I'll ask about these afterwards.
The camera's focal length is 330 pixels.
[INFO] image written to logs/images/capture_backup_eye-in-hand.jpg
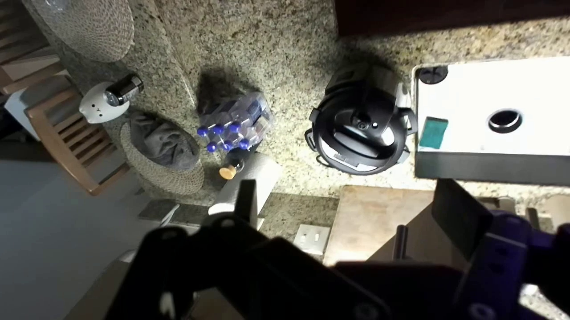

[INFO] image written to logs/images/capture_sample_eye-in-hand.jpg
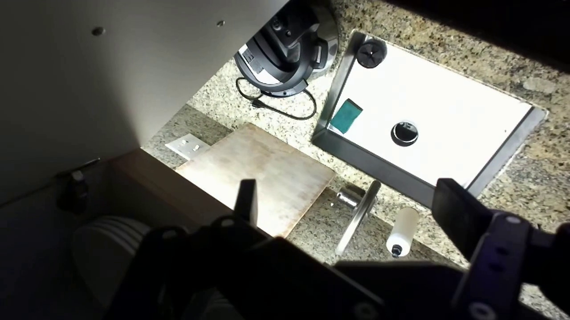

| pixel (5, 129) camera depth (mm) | 270 |
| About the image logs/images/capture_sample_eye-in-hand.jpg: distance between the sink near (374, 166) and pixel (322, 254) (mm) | 402 |
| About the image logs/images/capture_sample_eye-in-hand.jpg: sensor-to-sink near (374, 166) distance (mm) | 1156 |
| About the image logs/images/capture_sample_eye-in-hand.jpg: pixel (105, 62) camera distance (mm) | 266 |
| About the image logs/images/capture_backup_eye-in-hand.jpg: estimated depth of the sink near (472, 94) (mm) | 1024 |
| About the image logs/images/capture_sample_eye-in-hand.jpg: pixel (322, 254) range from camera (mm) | 919 |
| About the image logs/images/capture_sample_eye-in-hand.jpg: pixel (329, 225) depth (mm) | 1007 |
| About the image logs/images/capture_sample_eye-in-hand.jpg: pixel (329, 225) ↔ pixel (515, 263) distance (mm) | 937 |
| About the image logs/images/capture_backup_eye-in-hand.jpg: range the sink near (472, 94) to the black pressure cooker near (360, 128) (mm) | 521 |
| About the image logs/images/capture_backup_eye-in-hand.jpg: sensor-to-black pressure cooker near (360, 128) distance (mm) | 738 |
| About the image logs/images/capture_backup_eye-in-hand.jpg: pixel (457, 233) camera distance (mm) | 139 |
